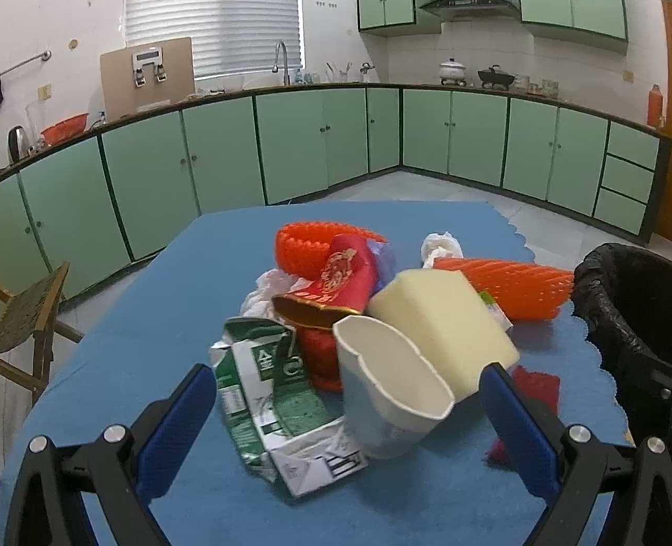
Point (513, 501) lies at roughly 5 in from the camera.
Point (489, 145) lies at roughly 77 in from the camera.
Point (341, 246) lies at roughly 10 in from the camera.
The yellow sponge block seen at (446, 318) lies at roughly 8 in from the camera.
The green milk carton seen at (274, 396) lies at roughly 9 in from the camera.
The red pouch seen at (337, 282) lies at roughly 10 in from the camera.
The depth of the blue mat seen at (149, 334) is 11 in.
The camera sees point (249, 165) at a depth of 66 in.
